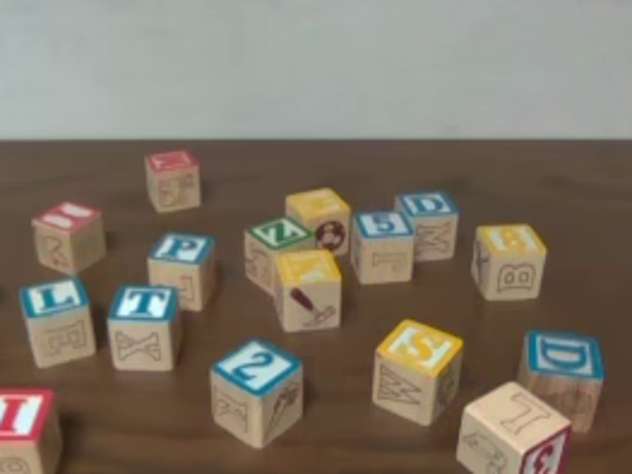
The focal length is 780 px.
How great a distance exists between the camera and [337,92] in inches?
24.08

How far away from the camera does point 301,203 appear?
18.39 inches

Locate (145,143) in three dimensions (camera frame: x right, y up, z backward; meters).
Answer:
(-0.137, 0.075, -0.617)

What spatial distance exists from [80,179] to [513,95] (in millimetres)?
335

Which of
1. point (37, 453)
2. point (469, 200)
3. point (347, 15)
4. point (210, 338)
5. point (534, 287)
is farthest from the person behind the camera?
point (347, 15)

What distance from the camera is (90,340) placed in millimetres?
381

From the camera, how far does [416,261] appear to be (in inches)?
18.46

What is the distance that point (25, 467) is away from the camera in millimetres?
300

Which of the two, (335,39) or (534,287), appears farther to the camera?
(335,39)

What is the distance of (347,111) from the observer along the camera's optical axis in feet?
2.031

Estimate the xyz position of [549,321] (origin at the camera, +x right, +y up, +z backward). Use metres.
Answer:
(0.123, -0.045, -0.425)

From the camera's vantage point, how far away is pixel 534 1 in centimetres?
58.2

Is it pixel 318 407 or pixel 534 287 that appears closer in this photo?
pixel 318 407

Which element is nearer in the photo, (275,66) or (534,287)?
(534,287)

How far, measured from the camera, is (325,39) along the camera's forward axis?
0.590 meters

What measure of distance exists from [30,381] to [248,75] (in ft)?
1.036

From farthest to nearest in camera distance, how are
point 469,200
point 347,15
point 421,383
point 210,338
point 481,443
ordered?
point 347,15 > point 469,200 > point 210,338 > point 421,383 > point 481,443

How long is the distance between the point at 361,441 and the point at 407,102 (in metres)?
0.340

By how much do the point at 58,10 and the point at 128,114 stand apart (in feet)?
0.306

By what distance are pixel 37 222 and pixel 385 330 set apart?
8.17 inches

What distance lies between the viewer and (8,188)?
0.544 meters

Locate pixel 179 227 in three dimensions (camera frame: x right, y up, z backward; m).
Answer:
(-0.089, 0.006, -0.502)

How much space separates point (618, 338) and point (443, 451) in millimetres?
132
